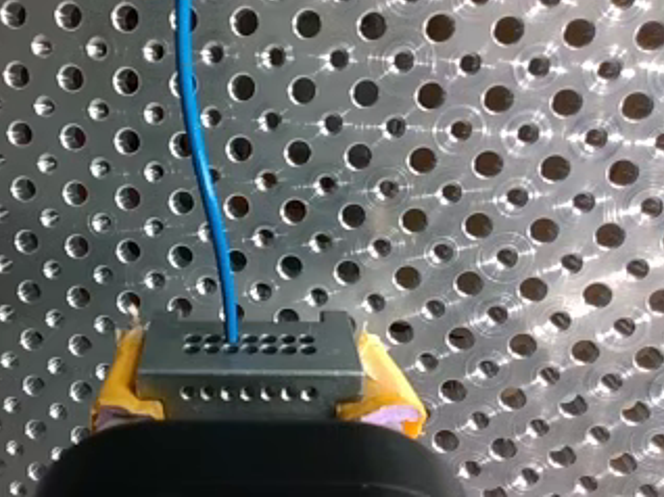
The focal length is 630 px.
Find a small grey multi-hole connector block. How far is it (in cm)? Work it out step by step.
Pixel: (278, 376)
Endpoints: (138, 370), (359, 364)
Size in pixels = √((359 − 138)² + (370 − 364)²) = 221 px
Physical size ≈ 4.1 cm
Distance = focal length × physical size ÷ size in pixels = 630 × 4.1 ÷ 221 = 11.7 cm
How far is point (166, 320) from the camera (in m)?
0.130
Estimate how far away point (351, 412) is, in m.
0.113
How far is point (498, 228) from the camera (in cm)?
20.7
